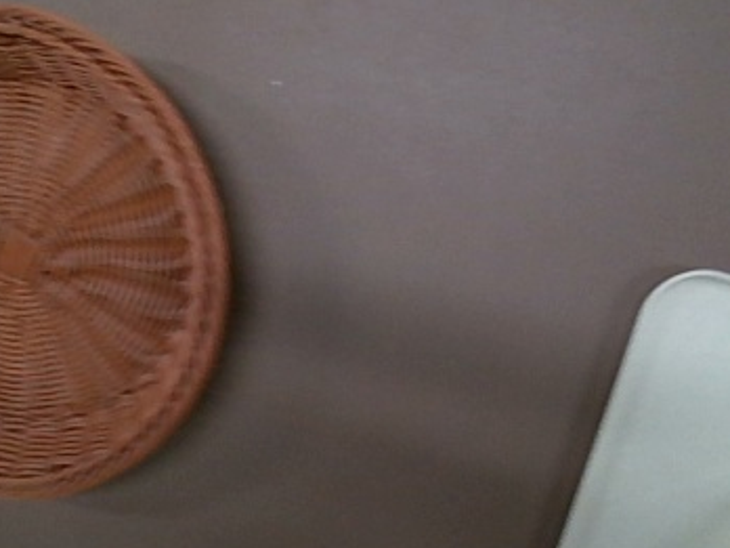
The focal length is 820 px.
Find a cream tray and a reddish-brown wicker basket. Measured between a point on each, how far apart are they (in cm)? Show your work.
Cream tray: pixel (703, 448), depth ≈ 48.2 cm
Reddish-brown wicker basket: pixel (1, 248), depth ≈ 51.8 cm
Offset across the image ≈ 44.9 cm
Depth offset = 51.8 − 48.2 = 3.6 cm
Total distance = √(offset across the image² + depth offset²) = √(44.9² + 3.6²) = 45.0 cm
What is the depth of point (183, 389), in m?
0.470
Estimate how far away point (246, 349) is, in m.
0.519
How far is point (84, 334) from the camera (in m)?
0.519
